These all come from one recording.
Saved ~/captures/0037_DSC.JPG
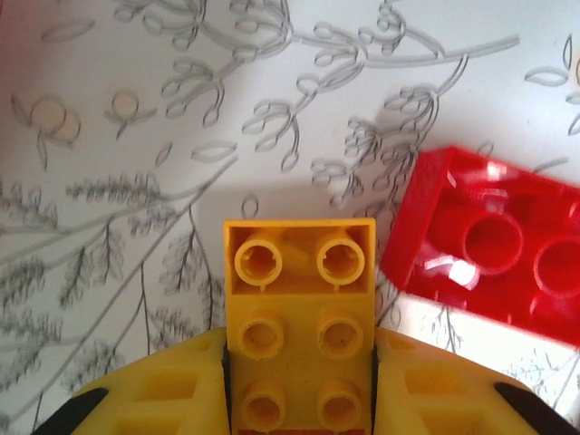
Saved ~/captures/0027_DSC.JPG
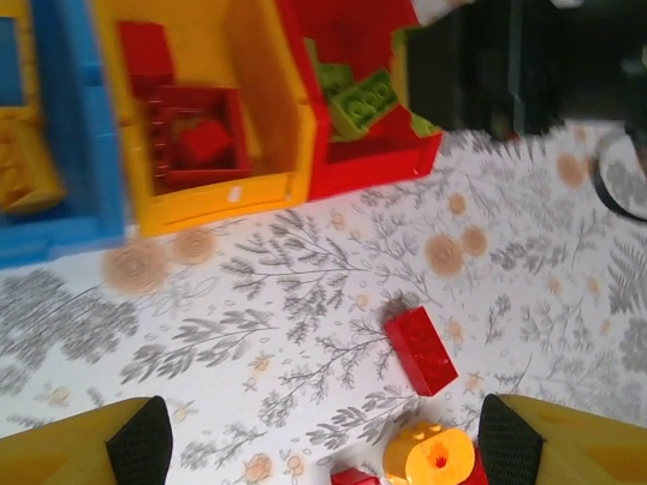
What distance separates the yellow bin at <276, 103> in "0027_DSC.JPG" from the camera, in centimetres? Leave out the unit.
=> 33.4
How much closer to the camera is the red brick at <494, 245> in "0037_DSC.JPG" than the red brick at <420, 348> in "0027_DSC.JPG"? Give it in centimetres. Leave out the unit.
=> 29.5
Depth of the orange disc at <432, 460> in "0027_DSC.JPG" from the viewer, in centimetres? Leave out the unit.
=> 33.6
